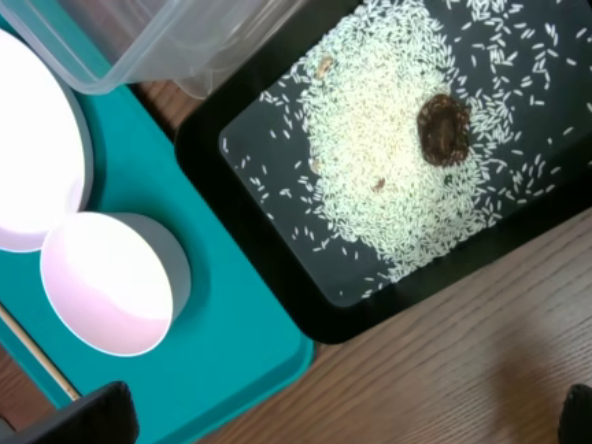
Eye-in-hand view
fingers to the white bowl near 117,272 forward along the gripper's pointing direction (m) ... 0.267
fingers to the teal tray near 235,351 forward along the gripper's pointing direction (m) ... 0.244
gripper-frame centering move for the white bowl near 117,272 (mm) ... left 200; down 110
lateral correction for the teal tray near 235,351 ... left
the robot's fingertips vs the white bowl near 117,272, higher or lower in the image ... lower
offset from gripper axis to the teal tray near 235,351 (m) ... left 0.099; down 0.177
